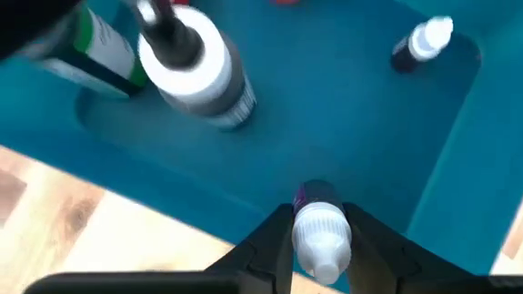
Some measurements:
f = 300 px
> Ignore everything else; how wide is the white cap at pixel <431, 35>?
The span of the white cap at pixel <431, 35> from edge to edge is 1.9 centimeters.
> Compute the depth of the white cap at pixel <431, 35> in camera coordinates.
The white cap at pixel <431, 35> has a depth from the camera of 16.6 centimeters.
